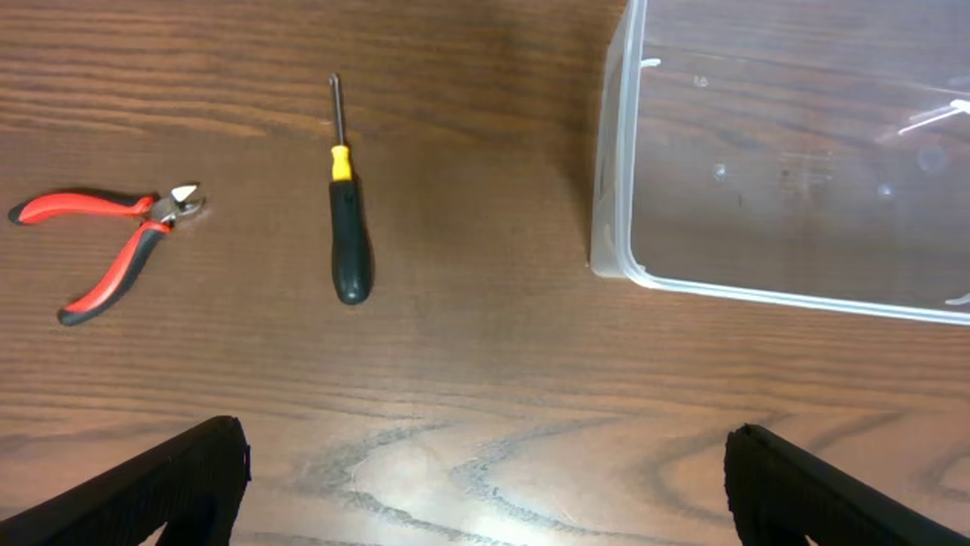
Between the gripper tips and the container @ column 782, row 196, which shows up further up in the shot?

The container @ column 782, row 196

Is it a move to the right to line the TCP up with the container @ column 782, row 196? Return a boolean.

True

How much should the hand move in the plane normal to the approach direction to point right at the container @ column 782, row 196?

Right: 20.3 centimeters; down: 2.8 centimeters

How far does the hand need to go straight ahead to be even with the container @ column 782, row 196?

25.6 centimeters

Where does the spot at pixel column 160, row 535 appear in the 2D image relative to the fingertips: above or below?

Below

